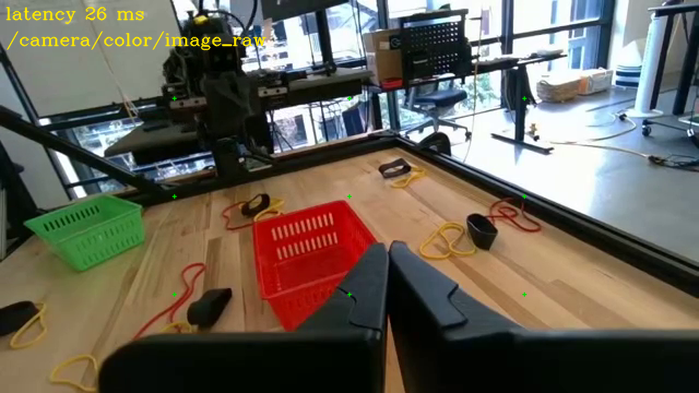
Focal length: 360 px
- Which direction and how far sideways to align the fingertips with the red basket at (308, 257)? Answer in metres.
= 0.070 to the left
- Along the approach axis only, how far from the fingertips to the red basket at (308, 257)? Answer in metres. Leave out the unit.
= 0.282
